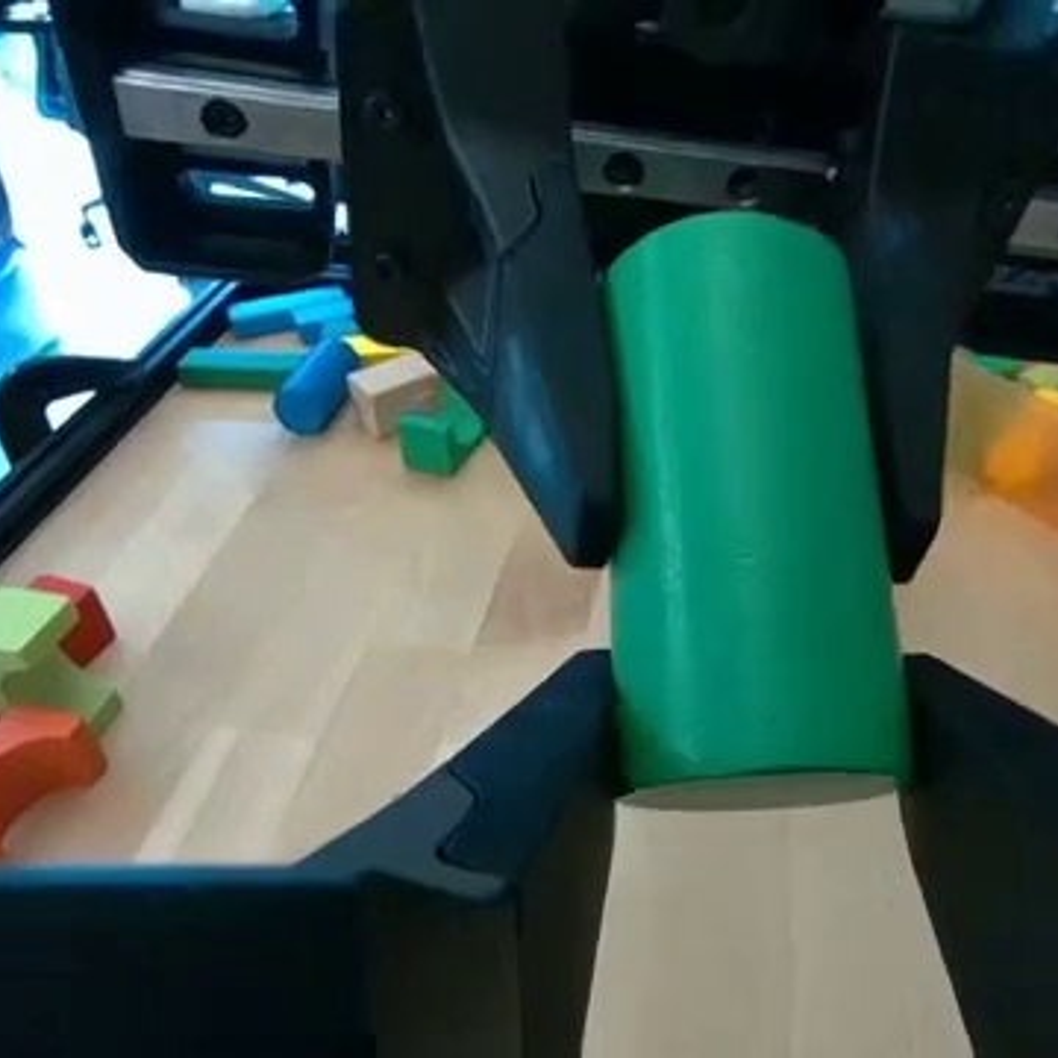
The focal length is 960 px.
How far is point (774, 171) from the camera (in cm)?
15.2
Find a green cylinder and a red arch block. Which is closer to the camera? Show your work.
Green cylinder: pixel (747, 574), depth ≈ 8.9 cm
Red arch block: pixel (36, 759), depth ≈ 34.7 cm
Depths: 8.9 < 34.7
Answer: green cylinder
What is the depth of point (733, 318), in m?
0.10
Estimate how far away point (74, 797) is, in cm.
35.8
